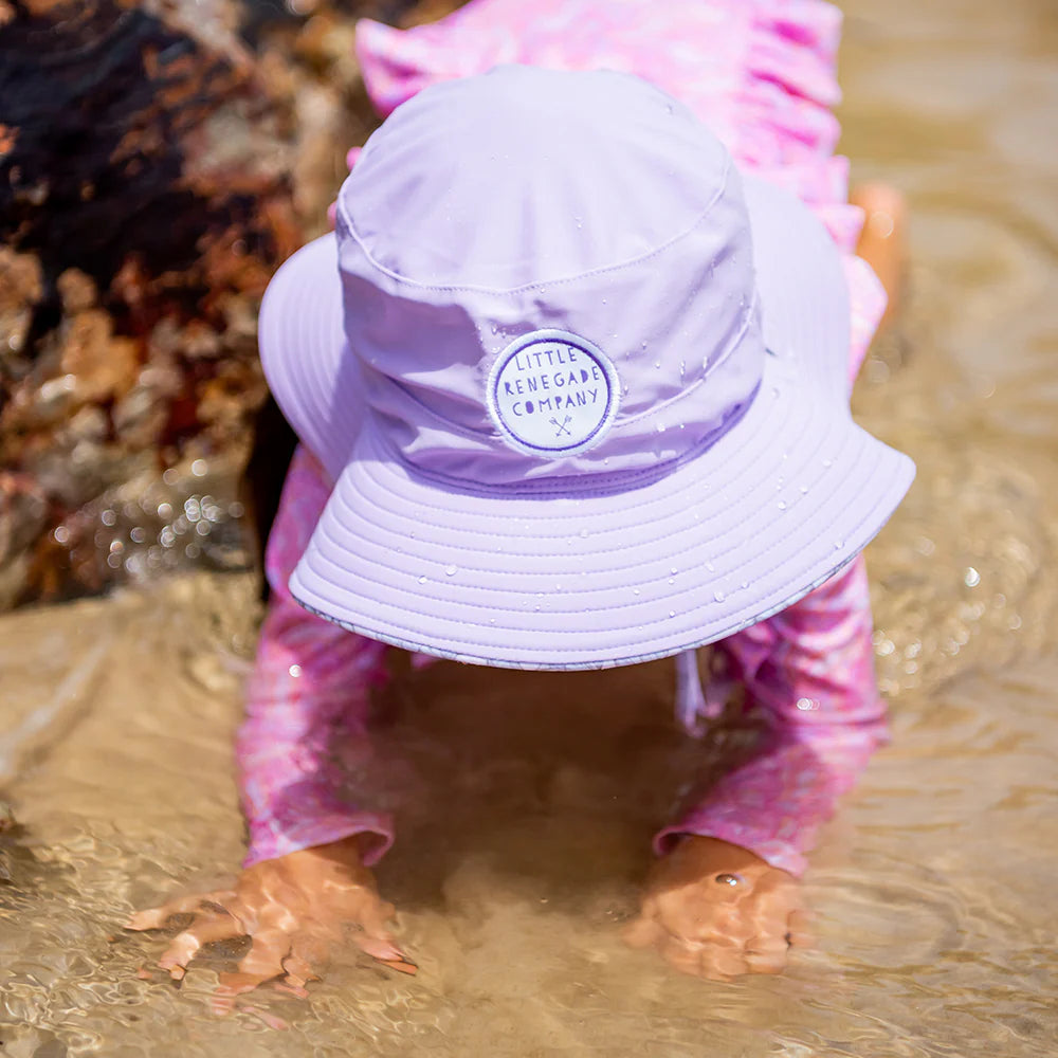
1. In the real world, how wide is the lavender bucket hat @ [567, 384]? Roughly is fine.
25 centimetres
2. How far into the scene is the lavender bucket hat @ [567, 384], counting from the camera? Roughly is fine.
82 centimetres
